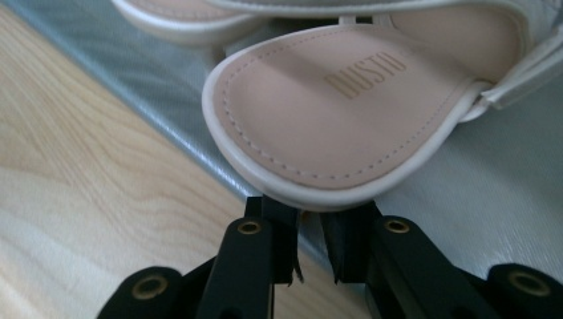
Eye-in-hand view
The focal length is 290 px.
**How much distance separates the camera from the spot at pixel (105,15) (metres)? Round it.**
About 0.17 m.

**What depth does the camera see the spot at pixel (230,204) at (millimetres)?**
About 134 mm.

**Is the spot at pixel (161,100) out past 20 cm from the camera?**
No.

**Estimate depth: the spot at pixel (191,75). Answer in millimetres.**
About 158 mm.

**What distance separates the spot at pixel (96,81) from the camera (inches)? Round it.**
About 6 in.

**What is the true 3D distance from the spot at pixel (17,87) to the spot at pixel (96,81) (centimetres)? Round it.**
About 4 cm.

